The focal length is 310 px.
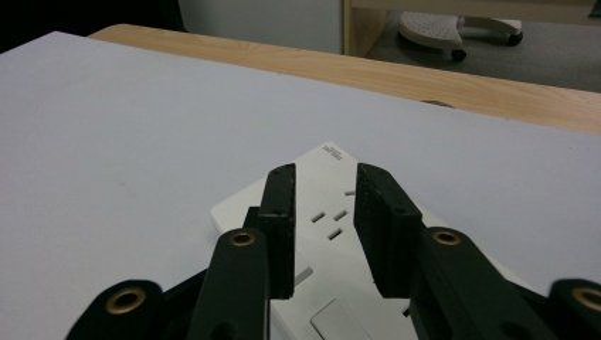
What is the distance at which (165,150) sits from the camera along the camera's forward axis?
240 millimetres

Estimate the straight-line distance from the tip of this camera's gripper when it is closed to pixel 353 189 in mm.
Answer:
55

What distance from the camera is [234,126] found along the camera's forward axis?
0.25 m

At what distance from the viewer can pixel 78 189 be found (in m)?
0.22

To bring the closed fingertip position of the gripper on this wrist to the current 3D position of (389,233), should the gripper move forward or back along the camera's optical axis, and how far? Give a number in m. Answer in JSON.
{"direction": "back", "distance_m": 0.034}

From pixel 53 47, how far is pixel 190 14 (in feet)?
4.61

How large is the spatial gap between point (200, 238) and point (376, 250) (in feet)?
0.40

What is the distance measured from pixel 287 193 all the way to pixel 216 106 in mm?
215

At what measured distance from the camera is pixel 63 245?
0.602ft

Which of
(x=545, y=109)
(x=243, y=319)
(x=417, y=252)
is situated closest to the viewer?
(x=243, y=319)

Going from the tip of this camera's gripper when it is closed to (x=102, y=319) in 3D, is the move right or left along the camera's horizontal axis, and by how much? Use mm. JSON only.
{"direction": "left", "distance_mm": 43}

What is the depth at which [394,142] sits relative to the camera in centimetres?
22.4

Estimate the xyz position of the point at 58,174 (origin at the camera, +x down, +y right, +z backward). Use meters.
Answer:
(0.004, -0.182, -0.231)

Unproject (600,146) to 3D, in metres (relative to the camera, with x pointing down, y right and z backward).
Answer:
(-0.015, 0.200, -0.204)

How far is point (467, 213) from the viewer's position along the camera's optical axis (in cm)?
17.6

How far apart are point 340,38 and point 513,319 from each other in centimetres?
146.3

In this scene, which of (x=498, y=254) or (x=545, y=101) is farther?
(x=545, y=101)

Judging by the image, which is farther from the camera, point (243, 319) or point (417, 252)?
point (417, 252)

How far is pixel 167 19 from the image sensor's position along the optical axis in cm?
129.7

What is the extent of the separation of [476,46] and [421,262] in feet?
6.38

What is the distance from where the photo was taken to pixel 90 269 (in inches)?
6.71

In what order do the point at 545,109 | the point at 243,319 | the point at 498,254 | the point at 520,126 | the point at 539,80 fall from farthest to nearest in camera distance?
the point at 539,80
the point at 545,109
the point at 520,126
the point at 498,254
the point at 243,319

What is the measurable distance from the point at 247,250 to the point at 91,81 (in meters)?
0.37

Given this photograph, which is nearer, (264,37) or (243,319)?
(243,319)

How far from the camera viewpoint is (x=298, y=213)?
0.510 ft

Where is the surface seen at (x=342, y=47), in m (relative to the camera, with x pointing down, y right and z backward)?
(-0.555, 0.192, -1.395)

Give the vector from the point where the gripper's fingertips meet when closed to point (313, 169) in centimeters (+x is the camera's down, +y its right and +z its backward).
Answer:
(-0.7, -0.1, -6.5)
